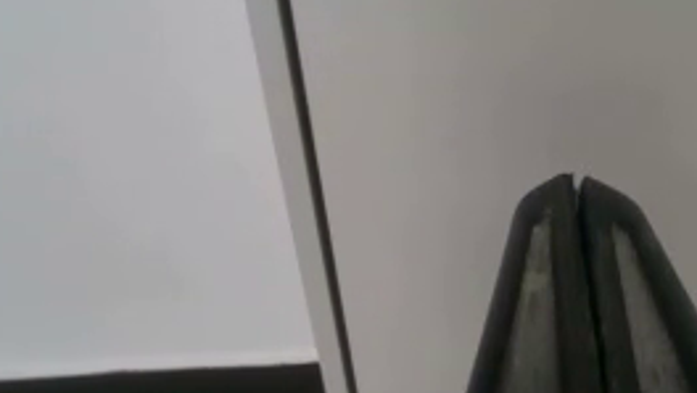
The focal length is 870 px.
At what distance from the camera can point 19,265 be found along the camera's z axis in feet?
2.207

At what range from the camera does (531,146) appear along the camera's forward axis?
10.23 inches

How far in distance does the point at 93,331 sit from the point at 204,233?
0.443 ft

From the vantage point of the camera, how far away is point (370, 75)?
0.248m

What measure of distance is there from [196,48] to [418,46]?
0.340 m

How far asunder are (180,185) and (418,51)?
0.403m

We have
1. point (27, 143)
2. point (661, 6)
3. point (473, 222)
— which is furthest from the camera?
point (27, 143)

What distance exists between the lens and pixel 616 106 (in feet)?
0.823

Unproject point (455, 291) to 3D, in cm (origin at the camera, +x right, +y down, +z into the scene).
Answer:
(3.7, 3.3, 29.6)

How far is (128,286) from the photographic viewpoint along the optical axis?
0.678 meters

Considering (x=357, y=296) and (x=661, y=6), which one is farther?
(x=357, y=296)

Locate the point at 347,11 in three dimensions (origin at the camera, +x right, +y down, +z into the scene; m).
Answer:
(0.000, -0.050, 0.238)

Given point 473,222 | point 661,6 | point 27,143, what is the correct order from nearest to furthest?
1. point 661,6
2. point 473,222
3. point 27,143

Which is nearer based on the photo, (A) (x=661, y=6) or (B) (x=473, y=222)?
(A) (x=661, y=6)

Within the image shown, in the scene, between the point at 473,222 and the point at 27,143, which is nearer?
the point at 473,222

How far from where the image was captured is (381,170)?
267 millimetres

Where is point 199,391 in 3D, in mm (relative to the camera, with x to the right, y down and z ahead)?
(-119, 159, 725)

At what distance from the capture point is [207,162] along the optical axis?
609 mm

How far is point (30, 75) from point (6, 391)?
29.1 centimetres

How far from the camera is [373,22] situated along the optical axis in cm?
23.9

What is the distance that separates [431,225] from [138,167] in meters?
0.374

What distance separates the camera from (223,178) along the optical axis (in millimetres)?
615

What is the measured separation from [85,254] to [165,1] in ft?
0.695
